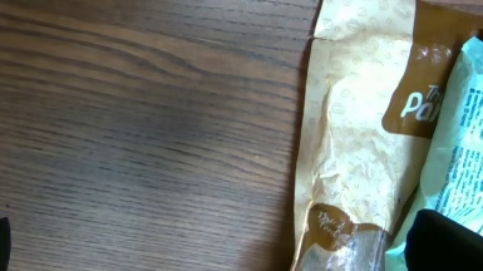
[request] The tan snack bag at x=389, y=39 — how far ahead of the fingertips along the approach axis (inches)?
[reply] 4.2 inches
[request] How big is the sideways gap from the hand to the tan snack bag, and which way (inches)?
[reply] 3.5 inches right
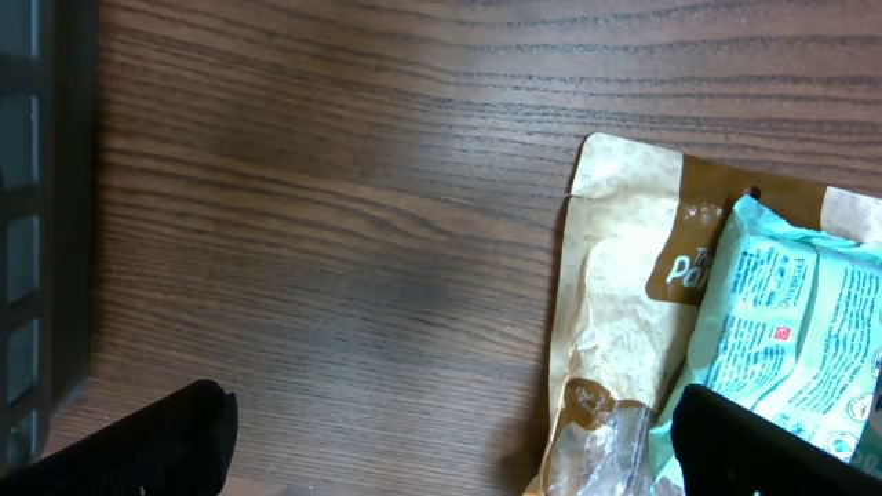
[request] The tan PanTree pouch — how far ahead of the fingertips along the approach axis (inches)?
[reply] 4.2 inches
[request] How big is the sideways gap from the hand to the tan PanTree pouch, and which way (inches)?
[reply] 3.5 inches right
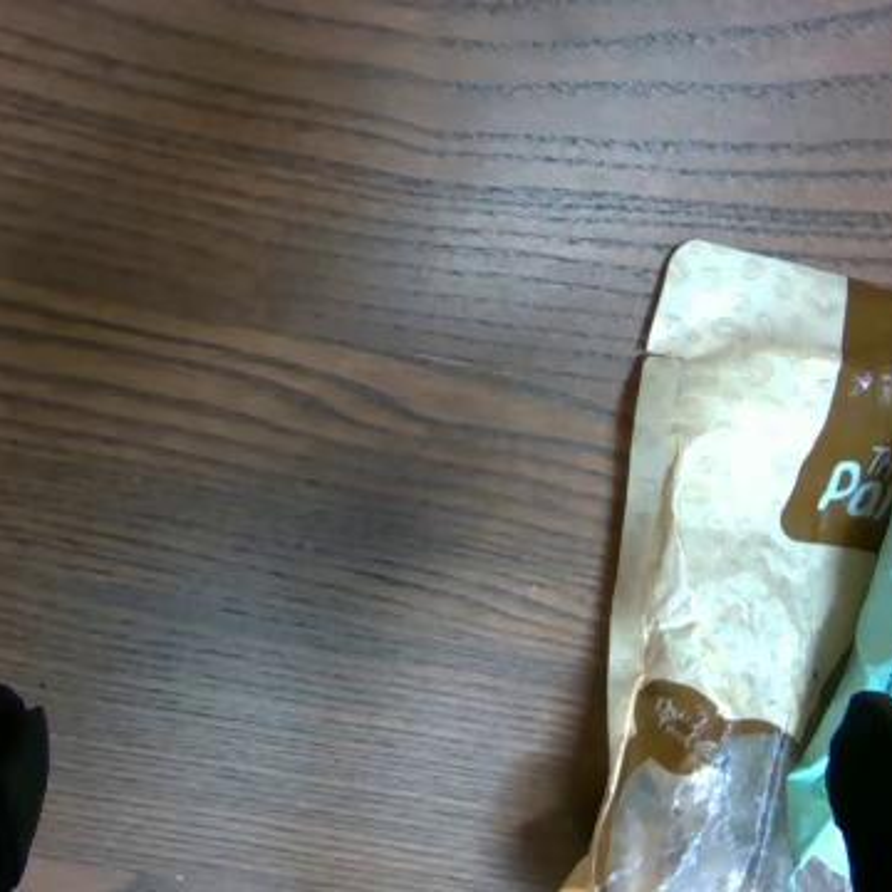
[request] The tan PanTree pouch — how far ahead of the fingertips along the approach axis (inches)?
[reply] 4.2 inches
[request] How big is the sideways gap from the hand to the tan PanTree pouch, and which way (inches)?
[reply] 3.5 inches right
